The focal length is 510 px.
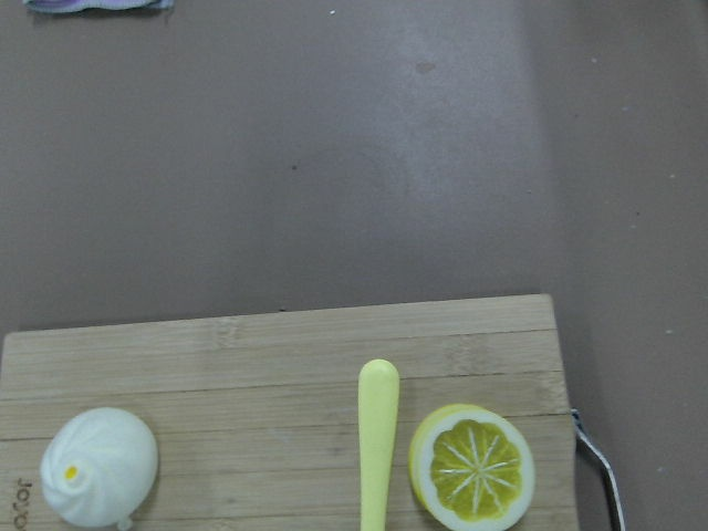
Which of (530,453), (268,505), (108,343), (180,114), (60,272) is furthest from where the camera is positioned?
(180,114)

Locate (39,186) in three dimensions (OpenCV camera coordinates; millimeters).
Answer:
(-223, -55, 359)

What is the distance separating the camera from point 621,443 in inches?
10.96

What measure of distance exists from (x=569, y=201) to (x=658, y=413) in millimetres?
130

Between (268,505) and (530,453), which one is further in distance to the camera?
(268,505)

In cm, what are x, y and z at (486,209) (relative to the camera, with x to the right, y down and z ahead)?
(8.2, -3.4, 32.1)

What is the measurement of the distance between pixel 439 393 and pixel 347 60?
23.4 cm

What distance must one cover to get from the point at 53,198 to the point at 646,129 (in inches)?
15.65

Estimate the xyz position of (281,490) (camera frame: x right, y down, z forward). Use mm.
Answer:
(-40, 123, 276)

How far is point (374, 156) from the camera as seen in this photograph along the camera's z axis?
339mm

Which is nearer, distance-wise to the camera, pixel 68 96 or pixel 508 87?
pixel 508 87

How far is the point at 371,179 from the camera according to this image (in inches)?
13.17

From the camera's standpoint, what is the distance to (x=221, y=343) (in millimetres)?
301

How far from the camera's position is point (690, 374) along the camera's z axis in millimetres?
283

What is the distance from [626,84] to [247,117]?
9.98 inches

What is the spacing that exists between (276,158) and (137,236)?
0.106 m

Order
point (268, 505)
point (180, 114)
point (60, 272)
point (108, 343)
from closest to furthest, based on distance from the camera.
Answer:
point (268, 505)
point (108, 343)
point (60, 272)
point (180, 114)

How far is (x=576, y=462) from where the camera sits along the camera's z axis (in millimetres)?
276

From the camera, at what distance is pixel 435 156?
0.334 m

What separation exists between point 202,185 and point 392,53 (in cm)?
16.0

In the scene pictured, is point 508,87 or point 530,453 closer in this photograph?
point 530,453

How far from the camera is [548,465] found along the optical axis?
0.265 metres

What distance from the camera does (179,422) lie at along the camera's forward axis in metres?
0.292
